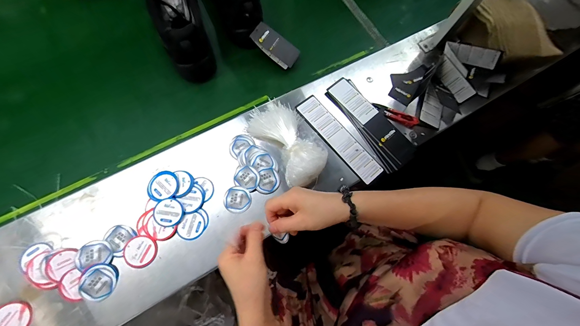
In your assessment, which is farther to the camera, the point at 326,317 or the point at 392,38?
the point at 392,38

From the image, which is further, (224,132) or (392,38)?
(392,38)

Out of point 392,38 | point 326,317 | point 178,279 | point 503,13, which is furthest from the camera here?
point 392,38

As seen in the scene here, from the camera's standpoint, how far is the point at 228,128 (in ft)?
1.63

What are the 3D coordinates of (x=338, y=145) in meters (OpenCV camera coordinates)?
(0.096, -0.035, 0.507)

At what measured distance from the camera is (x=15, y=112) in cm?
50.1

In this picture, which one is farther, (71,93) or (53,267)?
(71,93)

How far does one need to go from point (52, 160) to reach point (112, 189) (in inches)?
5.85

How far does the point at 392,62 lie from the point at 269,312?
0.57 m

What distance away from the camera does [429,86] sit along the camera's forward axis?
54.6 cm

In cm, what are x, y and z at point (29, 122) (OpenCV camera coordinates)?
(-51.3, -8.0, 49.9)

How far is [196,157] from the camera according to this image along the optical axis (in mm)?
479

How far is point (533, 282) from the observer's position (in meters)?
0.21

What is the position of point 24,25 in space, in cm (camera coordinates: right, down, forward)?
(-60.3, -31.3, 57.7)

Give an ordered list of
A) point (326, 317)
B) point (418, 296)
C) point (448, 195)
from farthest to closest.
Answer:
point (326, 317) > point (448, 195) > point (418, 296)

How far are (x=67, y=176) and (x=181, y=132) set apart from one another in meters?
0.22

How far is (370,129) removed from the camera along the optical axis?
518 millimetres

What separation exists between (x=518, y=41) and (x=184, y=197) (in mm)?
708

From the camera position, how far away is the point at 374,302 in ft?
1.00

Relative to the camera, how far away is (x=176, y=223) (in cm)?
43.5

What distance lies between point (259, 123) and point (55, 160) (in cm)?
39.4

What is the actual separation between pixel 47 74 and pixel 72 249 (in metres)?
0.39

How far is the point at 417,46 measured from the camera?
1.998ft
